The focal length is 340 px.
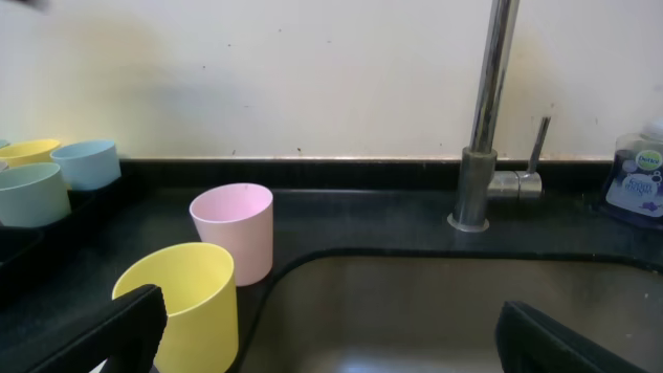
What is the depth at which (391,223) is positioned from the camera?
420 millimetres

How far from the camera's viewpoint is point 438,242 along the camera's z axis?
1.255 ft

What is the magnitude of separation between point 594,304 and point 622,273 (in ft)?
0.140

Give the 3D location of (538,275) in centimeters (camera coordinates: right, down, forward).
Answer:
(22.0, 9.4, 36.1)

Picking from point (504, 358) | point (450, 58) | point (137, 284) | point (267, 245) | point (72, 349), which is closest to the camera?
point (72, 349)

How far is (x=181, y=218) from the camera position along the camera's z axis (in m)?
0.458

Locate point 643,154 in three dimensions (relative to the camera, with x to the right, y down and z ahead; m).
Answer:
(0.361, -0.037, 0.396)

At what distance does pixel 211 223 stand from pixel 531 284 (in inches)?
13.10

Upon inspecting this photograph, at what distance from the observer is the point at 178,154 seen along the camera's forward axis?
1.703 feet

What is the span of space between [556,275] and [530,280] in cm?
2.7

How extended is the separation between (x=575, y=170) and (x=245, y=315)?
1.521 ft

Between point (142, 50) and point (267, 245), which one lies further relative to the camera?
point (142, 50)

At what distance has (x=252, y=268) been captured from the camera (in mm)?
327

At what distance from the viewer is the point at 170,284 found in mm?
262

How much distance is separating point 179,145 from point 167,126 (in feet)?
0.104

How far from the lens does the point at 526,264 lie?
1.183 ft

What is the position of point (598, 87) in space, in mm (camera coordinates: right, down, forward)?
(344, -128, 442)

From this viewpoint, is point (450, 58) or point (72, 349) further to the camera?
point (450, 58)

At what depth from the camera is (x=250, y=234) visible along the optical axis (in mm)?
307

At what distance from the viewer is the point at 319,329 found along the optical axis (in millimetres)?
368

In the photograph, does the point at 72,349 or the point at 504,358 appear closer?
the point at 72,349

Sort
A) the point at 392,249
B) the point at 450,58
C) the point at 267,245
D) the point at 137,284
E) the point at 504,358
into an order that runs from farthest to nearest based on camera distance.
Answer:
the point at 450,58
the point at 392,249
the point at 267,245
the point at 137,284
the point at 504,358

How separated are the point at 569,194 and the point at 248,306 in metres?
0.451
